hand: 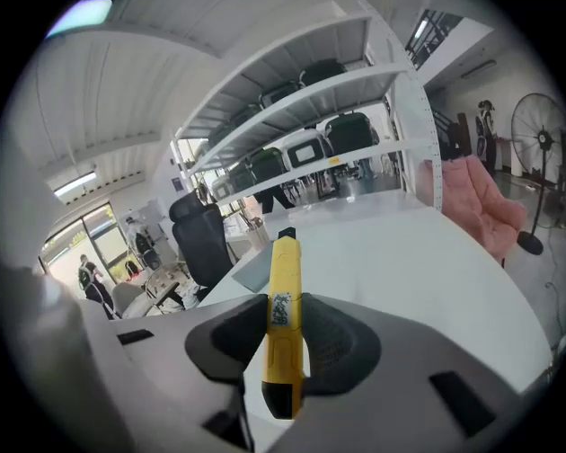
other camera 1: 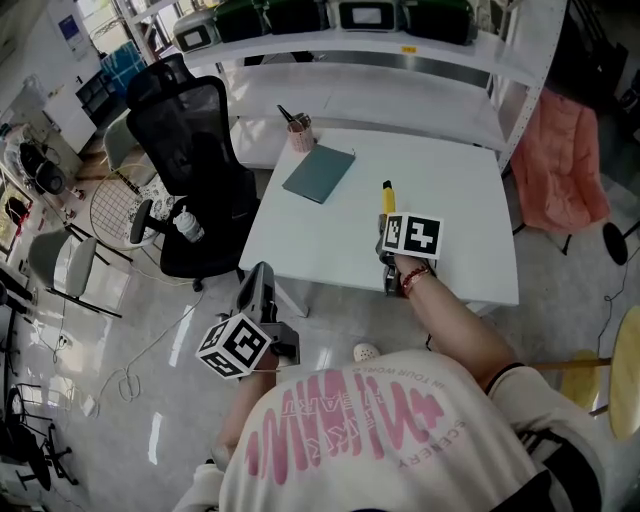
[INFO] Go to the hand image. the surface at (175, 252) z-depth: 357cm
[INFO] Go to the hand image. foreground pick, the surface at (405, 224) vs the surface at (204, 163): The surface at (405, 224)
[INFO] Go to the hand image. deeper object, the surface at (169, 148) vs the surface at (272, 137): The surface at (169, 148)
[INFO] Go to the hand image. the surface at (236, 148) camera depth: 130cm
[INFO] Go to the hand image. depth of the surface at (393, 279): 25cm
